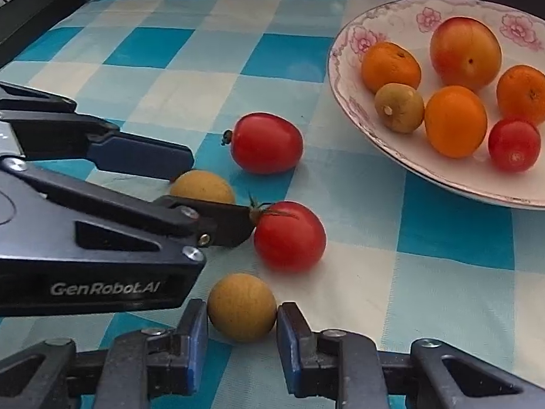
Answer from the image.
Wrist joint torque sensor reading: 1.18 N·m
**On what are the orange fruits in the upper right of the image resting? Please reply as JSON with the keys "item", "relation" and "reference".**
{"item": "orange fruits", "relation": "on", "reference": "plate"}

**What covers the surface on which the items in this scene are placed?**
A blue and white checked tablecloth

**What's the actual width across the tomato at (288, 237) in cm? Just the number.**
3.0

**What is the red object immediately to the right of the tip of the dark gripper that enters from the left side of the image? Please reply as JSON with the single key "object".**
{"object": "tomato"}

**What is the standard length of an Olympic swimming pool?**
50 metres

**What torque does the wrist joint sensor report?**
1.18 N·m

